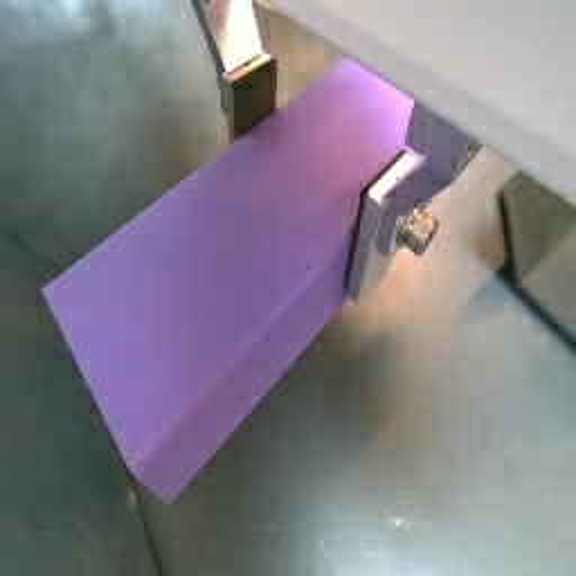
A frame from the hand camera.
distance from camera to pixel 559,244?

202 mm

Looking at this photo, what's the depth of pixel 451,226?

219 mm

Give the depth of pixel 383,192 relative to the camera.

113 mm

